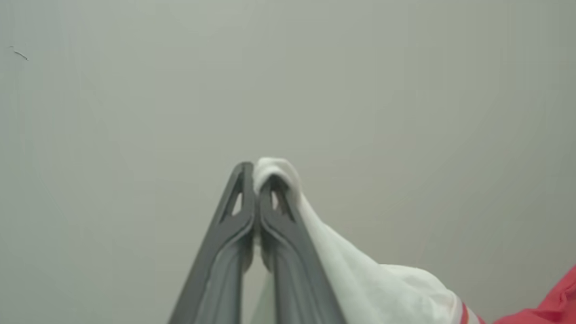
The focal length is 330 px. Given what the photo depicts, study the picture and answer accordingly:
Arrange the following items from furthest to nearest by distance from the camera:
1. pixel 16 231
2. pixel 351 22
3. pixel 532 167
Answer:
pixel 532 167, pixel 351 22, pixel 16 231

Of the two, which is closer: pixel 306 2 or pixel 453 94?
pixel 306 2

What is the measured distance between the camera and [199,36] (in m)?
0.434

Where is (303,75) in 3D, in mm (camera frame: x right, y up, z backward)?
(22, 125, -480)

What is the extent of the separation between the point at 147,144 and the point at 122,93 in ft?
0.249

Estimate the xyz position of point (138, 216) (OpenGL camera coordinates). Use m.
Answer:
(-0.209, -0.077, -0.447)

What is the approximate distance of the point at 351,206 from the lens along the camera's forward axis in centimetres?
54.1

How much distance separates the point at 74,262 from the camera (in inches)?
16.98

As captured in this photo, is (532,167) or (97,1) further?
(532,167)

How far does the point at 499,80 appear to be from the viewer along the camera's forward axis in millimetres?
586

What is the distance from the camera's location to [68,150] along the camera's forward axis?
1.333 feet

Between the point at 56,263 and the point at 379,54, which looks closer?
the point at 56,263

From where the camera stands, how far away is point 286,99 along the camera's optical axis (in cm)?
47.7

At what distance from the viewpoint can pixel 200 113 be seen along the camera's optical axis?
17.60 inches

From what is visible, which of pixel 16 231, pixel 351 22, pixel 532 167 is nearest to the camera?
pixel 16 231

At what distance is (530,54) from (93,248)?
761mm

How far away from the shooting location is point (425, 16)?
0.534 meters

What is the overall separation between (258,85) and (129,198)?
0.239m

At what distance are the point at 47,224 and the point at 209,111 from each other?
268 millimetres

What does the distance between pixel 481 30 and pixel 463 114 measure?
0.461ft

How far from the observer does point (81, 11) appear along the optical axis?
1.327 feet

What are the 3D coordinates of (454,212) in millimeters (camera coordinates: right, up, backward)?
(266, -81, -577)

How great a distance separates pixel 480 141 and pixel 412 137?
0.408 ft
